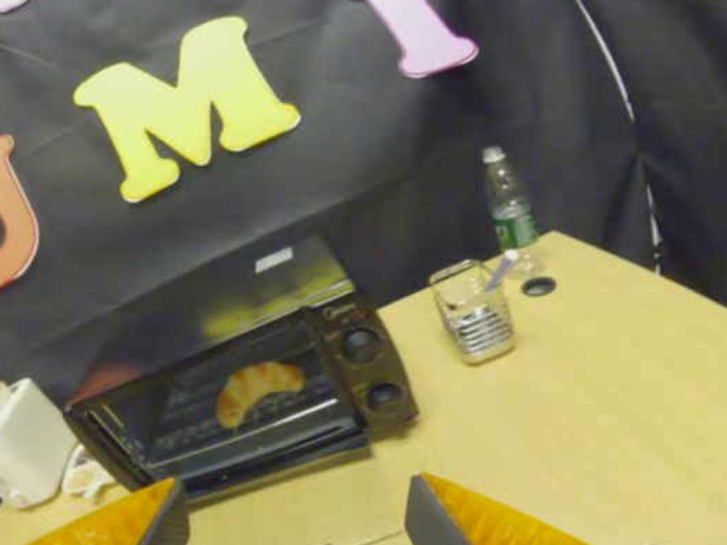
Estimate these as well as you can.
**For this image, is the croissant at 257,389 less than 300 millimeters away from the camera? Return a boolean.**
False

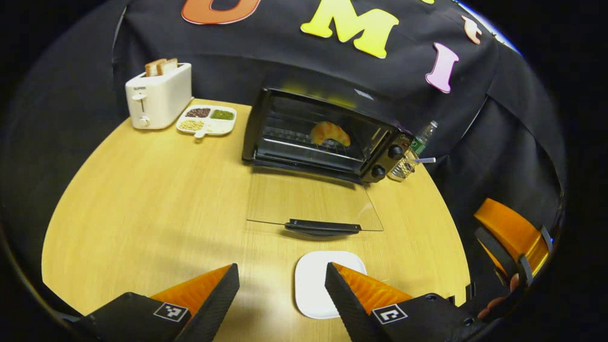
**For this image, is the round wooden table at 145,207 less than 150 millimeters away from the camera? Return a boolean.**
False

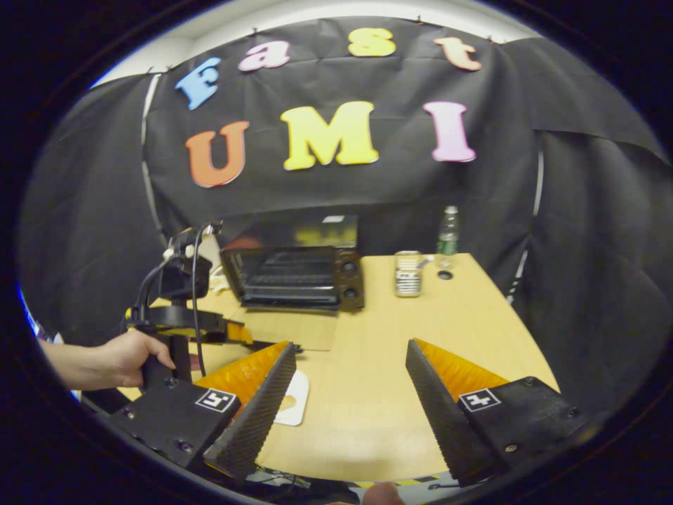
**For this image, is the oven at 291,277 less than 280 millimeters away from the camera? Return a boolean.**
False

